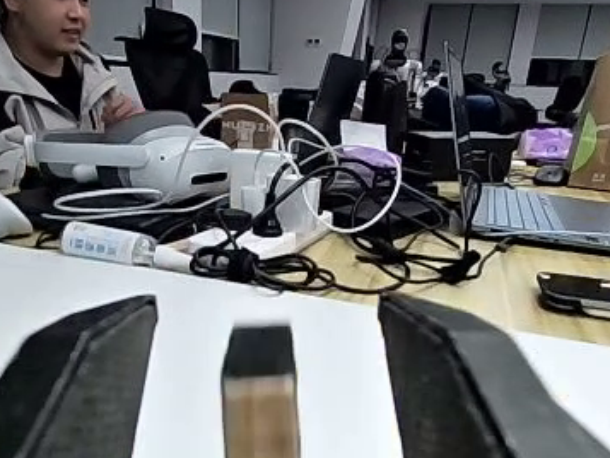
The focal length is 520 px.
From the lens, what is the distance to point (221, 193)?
716 mm

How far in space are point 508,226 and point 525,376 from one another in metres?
0.71

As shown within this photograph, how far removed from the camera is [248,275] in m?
0.49

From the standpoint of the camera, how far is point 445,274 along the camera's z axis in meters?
0.56

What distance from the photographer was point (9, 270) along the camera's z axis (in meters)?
0.48

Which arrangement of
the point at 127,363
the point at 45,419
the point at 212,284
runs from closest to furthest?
1. the point at 45,419
2. the point at 127,363
3. the point at 212,284

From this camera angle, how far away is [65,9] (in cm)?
92.4

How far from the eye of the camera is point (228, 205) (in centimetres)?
74.5

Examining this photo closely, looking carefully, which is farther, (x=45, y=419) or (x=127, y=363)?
(x=127, y=363)

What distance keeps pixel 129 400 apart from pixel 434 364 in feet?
0.17

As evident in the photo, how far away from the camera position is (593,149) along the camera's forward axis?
1183 mm

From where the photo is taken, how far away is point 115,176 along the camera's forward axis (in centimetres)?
65.3

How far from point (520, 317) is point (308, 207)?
246mm

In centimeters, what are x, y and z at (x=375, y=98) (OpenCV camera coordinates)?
(14.8, -27.9, 116.3)

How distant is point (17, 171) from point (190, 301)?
24.11 inches

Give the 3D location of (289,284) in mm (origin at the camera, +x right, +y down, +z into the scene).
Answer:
(-15, 53, 485)

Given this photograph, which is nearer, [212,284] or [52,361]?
[52,361]

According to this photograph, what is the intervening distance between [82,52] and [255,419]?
3.619ft

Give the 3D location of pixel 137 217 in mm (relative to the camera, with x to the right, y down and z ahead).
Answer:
(-202, -13, 614)

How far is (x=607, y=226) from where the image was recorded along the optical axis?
80.0 cm

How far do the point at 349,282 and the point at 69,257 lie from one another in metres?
0.29

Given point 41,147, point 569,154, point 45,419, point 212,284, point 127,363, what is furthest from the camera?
point 569,154

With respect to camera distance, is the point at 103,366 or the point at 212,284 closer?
the point at 103,366
